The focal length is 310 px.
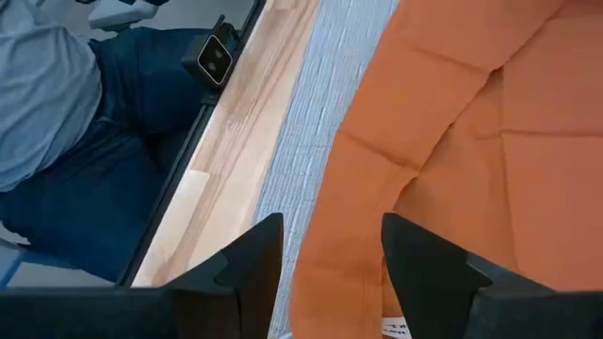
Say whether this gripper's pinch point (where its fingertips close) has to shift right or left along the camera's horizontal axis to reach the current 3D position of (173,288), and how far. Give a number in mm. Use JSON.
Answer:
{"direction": "left", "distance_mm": 26}

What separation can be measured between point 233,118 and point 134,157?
0.411m

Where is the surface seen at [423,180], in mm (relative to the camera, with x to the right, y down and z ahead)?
(98, 7, 247)

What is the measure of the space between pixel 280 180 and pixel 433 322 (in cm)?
23.4

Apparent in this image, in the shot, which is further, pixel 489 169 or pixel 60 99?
pixel 60 99

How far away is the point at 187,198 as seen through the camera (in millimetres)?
328

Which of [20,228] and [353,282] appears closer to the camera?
[353,282]

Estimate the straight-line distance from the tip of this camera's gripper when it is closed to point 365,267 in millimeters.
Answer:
131

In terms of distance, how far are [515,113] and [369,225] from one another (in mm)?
152

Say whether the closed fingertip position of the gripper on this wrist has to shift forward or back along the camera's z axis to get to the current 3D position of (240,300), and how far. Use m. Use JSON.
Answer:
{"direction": "back", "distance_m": 0.051}

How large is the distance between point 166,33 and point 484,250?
765 millimetres

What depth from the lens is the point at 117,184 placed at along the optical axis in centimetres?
60.0

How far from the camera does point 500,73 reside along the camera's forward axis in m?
0.266

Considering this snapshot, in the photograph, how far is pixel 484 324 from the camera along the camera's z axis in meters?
0.055

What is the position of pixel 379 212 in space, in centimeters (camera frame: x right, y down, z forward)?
(6.0, 3.2, 24.0)

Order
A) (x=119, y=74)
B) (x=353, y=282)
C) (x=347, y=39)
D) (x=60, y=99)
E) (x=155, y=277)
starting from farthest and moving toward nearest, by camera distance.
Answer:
(x=119, y=74) > (x=60, y=99) > (x=347, y=39) > (x=155, y=277) > (x=353, y=282)

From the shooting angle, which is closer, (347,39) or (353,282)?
(353,282)

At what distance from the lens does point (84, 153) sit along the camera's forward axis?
0.612m

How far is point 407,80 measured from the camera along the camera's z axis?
11.16 inches

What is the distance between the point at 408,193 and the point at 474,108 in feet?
0.313

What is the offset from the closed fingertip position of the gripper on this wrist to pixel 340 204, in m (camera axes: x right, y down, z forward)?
(0.021, 0.009, 0.142)

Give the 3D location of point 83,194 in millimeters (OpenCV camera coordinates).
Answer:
(-421, 44, 583)

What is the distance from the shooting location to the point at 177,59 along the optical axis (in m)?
0.676

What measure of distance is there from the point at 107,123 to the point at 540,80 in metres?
0.712

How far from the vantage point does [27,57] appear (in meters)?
0.514

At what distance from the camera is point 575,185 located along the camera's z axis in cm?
21.6

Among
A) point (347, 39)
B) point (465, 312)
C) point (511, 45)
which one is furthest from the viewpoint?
point (347, 39)
